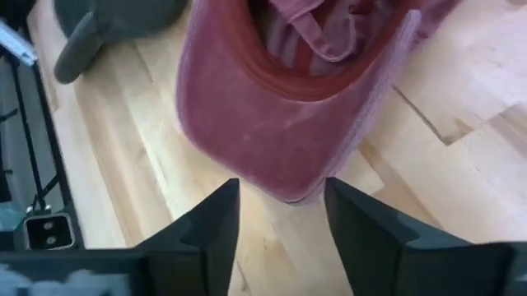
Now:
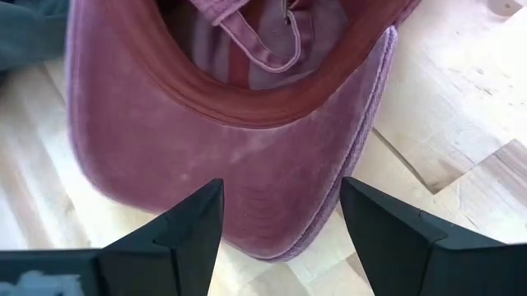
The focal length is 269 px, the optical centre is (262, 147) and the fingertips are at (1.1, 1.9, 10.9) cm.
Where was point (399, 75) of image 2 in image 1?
[428, 52]
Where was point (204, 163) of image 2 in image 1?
[264, 127]
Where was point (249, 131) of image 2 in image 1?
[301, 104]
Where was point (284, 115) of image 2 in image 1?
[329, 91]
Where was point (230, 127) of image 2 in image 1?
[287, 100]
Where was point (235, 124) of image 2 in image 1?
[292, 98]
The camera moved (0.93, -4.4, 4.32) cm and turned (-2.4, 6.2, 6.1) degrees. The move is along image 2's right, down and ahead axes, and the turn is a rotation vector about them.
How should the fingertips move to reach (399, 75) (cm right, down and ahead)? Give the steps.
Same point in image 1: (428, 52)
Lens distortion: small
Corrected for the turn = (428, 52) rotated by (2.4, -6.2, -6.1) degrees = (382, 30)
Parallax in y = 30 − 75 = -45 px
Pixels from centre = 30 − 147 = -117 px
Depth = (focal length × move down − pixels from centre × move ahead) ÷ parallax = (269 × (-4.4) − (-117) × 4.32) ÷ (-45) = (-1183.6 − (-505.44)) ÷ (-45) = -678.16 ÷ (-45) = 15.1 cm
Right of the camera ≈ 7.9 cm
Down from the camera ≈ -4.1 cm
Offset = (right, down, depth) − fingertips = (7.9, -4.1, 15.1) − (1.1, 1.9, 10.9) = (6.8, -6.0, 4.2) cm
Between the fingers? no
